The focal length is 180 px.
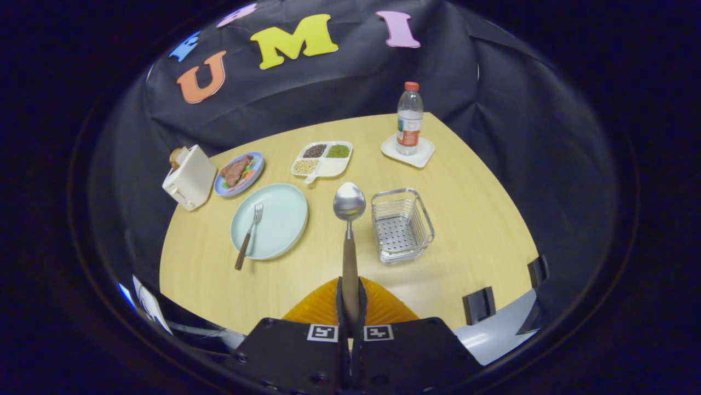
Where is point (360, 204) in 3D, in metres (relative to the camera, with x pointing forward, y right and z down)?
(0.196, 0.005, 0.004)

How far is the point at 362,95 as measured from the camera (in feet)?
2.230

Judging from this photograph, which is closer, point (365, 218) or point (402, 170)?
point (365, 218)

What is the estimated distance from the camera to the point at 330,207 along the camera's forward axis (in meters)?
0.379

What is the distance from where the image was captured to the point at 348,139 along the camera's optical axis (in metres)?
0.559

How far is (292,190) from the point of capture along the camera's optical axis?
0.402 meters

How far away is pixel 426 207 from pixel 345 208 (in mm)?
218

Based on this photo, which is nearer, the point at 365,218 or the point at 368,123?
the point at 365,218

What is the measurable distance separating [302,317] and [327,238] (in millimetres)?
258

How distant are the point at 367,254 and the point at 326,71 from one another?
2.681ft

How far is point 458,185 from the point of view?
0.373 metres

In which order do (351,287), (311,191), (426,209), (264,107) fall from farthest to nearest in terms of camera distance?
(264,107) → (311,191) → (426,209) → (351,287)

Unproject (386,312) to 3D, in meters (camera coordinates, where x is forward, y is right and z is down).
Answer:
(0.082, 0.018, 0.074)

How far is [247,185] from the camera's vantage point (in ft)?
1.461

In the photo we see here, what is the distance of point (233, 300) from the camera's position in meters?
0.240

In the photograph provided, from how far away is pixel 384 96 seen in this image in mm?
686

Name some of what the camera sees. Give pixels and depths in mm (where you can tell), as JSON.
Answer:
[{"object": "pale green plate", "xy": [279, 211], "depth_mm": 383}, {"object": "wooden table", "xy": [471, 219], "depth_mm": 308}, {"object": "water bottle", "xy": [409, 118]}, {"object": "spoon", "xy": [349, 219]}, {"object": "cream toaster", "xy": [189, 176]}, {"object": "fork", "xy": [249, 233], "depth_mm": 327}]

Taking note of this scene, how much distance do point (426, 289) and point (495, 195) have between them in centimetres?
31.1
